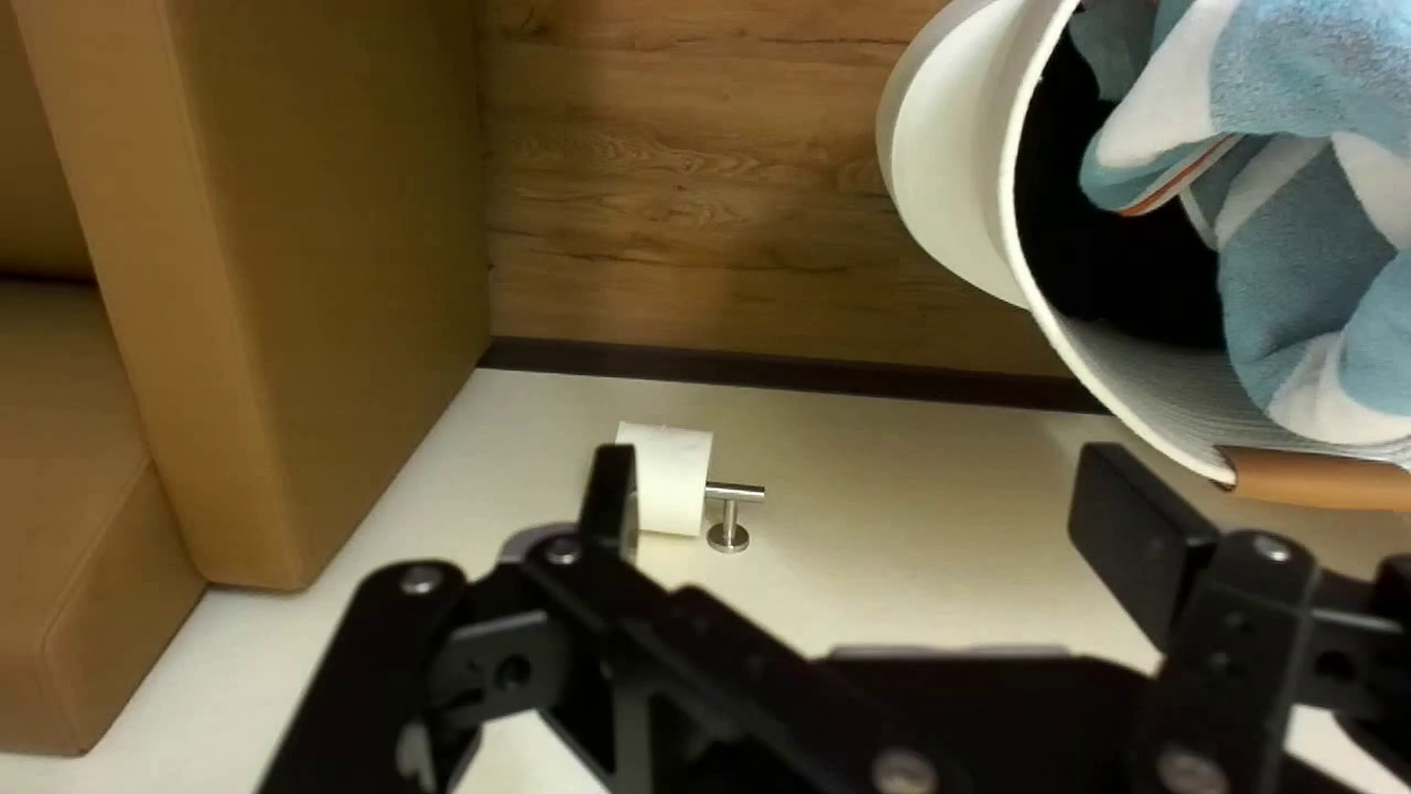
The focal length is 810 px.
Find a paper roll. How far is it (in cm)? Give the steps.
Position in the image: (669, 486)
Endpoints: (652, 532), (665, 427)
Size in pixels = sqrt((665 - 652)^2 + (532 - 427)^2) = 106 px
Actual size ≈ 11.7 cm
Distance = focal length * actual size / size in pixels = 810 * 11.7 / 106 = 89.4 cm
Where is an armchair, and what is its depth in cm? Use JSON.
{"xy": [330, 244], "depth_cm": 76.2}
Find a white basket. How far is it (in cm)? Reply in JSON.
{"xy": [951, 172], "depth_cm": 76.6}
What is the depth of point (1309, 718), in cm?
78.0
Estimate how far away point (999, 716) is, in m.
0.087
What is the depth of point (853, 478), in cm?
107.7
